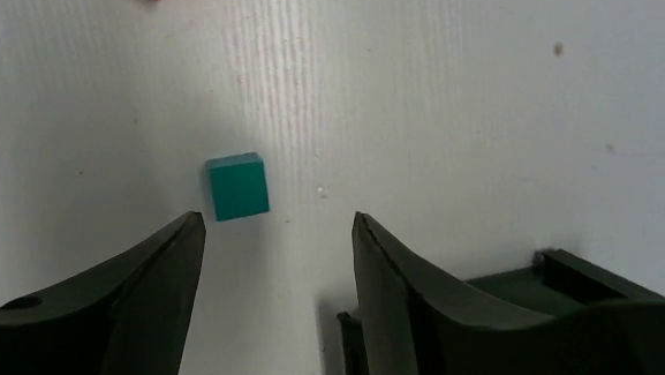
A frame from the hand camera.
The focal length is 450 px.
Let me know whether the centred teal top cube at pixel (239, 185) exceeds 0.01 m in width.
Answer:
yes
